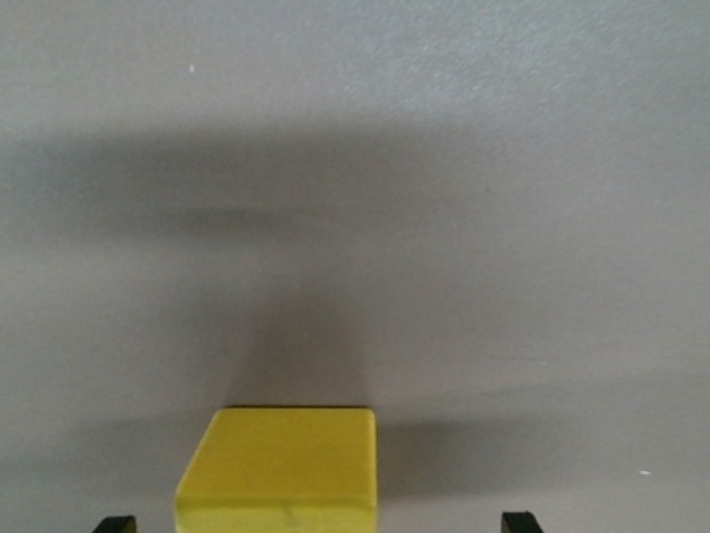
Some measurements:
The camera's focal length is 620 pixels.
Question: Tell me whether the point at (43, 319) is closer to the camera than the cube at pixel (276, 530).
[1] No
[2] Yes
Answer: 1

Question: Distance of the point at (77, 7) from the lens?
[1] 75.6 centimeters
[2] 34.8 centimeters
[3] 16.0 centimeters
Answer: 3

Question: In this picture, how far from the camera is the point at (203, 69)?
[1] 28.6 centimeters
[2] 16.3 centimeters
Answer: 2

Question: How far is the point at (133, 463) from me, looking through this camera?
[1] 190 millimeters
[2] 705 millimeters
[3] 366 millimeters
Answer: 1

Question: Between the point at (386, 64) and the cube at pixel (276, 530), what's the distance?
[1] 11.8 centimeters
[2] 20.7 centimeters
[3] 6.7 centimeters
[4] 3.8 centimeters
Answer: 1

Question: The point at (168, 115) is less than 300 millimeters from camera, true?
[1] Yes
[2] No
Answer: 1

